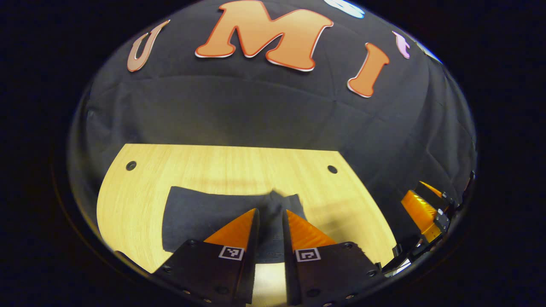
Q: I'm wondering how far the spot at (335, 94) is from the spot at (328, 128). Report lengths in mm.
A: 170mm
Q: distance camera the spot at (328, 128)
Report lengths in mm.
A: 526mm
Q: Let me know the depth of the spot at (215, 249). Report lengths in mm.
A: 60mm
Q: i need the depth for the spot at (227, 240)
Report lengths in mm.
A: 79mm
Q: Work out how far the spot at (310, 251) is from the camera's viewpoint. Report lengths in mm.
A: 62mm
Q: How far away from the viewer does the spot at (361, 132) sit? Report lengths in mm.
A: 499mm
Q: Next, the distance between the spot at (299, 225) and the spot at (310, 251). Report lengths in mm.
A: 45mm
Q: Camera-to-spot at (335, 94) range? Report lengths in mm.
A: 411mm
